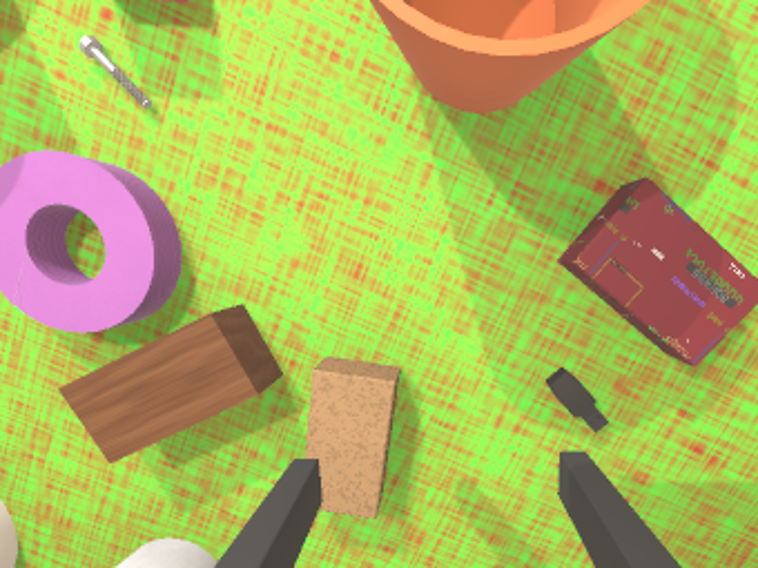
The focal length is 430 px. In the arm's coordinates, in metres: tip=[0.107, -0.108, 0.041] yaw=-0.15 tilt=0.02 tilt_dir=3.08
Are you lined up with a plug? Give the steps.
Plug: pixel (576, 399)
Where the gripper would land: (440, 373)
Error right in the picture ≈ 0.060 m
Error up in the picture ≈ -0.010 m
Picture right, in the arm's axes = (cos(yaw), sin(yaw)) = (cos(-0.15), sin(-0.15)) = (0.989, -0.149)
Picture up, in the arm's axes = (-sin(yaw), cos(yaw)) = (0.149, 0.989)
Move = error right * picture right + error up * picture up = 0.060 * (0.989, -0.149) + (-0.010) * (0.149, 0.989) = (0.058, -0.019) m
Target = tip + move = (0.107, -0.108) + (0.058, -0.019) = (0.165, -0.127) m
Distance to move = sqrt(0.058^2 + (-0.019)^2) = 0.061 m
Lined up (within 0.02 m)? 0.061 >= 0.02, so no
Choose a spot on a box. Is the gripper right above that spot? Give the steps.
Box: pixel (351, 433)
Where the gripper would land: (440, 373)
Error right in the picture ≈ -0.039 m
Error up in the picture ≈ -0.018 m
Picture right, in the arm's axes = (cos(yaw), sin(yaw)) = (cos(-0.15), sin(-0.15)) = (0.989, -0.149)
Picture up, in the arm's axes = (-sin(yaw), cos(yaw)) = (0.149, 0.989)
Move = error right * picture right + error up * picture up = -0.039 * (0.989, -0.149) + (-0.018) * (0.149, 0.989) = (-0.041, -0.012) m
Target = tip + move = (0.107, -0.108) + (-0.041, -0.012) = (0.066, -0.120) m
Distance to move = sqrt((-0.041)^2 + (-0.012)^2) = 0.043 m
Lined up (within 0.02 m)? 0.043 >= 0.02, so no
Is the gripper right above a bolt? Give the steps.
Bolt: pixel (96, 52)
Where the gripper would land: (440, 373)
Error right in the picture ≈ -0.132 m
Error up in the picture ≈ 0.136 m
Picture right, in the arm's axes = (cos(yaw), sin(yaw)) = (cos(-0.15), sin(-0.15)) = (0.989, -0.149)
Picture up, in the arm's axes = (-sin(yaw), cos(yaw)) = (0.149, 0.989)
Move = error right * picture right + error up * picture up = -0.132 * (0.989, -0.149) + 0.136 * (0.149, 0.989) = (-0.110, 0.154) m
Target = tip + move = (0.107, -0.108) + (-0.110, 0.154) = (-0.003, 0.046) m
Distance to move = sqrt((-0.110)^2 + 0.154^2) = 0.189 m
Lined up (within 0.02 m)? 0.189 >= 0.02, so no
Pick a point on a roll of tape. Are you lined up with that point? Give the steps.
Roll of tape: pixel (41, 255)
Where the gripper would land: (440, 373)
Error right in the picture ≈ -0.165 m
Error up in the picture ≈ 0.059 m
Picture right, in the arm's axes = (cos(yaw), sin(yaw)) = (cos(-0.15), sin(-0.15)) = (0.989, -0.149)
Picture up, in the arm's axes = (-sin(yaw), cos(yaw)) = (0.149, 0.989)
Move = error right * picture right + error up * picture up = -0.165 * (0.989, -0.149) + 0.059 * (0.149, 0.989) = (-0.154, 0.083) m
Target = tip + move = (0.107, -0.108) + (-0.154, 0.083) = (-0.047, -0.025) m
Distance to move = sqrt((-0.154)^2 + 0.083^2) = 0.175 m
Lined up (within 0.02 m)? 0.175 >= 0.02, so no
